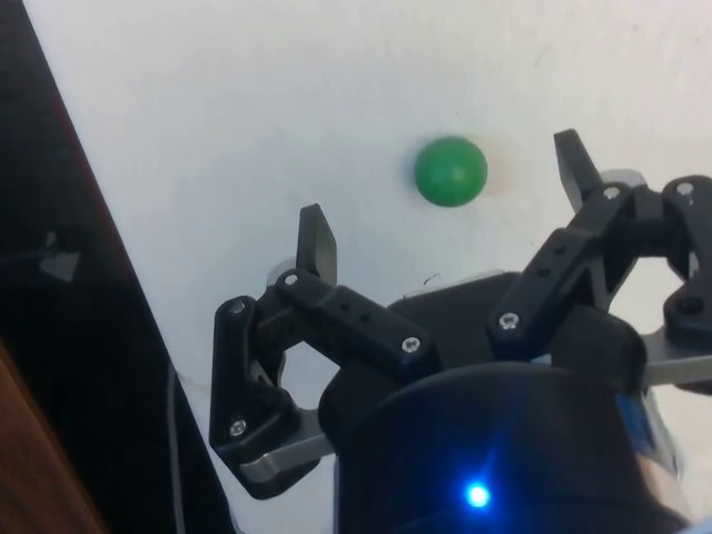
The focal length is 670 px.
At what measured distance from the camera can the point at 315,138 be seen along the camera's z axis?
0.437 m

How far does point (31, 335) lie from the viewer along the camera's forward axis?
88.9 cm

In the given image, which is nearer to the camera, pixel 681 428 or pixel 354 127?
pixel 354 127

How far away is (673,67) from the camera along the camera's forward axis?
0.377 m

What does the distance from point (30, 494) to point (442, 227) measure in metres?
0.627

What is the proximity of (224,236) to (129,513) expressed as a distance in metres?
0.789

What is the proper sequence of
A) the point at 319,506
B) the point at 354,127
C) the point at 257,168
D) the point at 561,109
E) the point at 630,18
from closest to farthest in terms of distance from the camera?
the point at 630,18 < the point at 561,109 < the point at 354,127 < the point at 257,168 < the point at 319,506

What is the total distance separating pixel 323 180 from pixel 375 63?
0.288 ft

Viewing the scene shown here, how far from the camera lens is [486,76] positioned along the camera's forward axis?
15.60 inches

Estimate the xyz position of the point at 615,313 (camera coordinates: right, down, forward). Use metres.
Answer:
(0.182, 0.024, 0.481)

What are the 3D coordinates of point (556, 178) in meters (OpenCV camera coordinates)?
(0.125, -0.063, 0.426)

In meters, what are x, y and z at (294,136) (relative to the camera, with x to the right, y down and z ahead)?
(-0.042, -0.093, 0.439)

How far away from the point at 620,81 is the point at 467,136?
0.090 m

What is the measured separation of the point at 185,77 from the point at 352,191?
0.419 feet

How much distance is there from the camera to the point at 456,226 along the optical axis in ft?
1.509

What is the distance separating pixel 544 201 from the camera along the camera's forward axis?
43.9 cm

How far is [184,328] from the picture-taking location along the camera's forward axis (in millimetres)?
561

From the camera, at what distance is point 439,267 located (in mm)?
482

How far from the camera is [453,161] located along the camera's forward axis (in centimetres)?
39.3

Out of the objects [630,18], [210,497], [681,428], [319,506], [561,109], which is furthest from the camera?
[210,497]

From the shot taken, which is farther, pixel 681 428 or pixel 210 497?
pixel 210 497

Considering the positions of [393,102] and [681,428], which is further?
[681,428]

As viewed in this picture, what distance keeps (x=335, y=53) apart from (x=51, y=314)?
2.165 ft
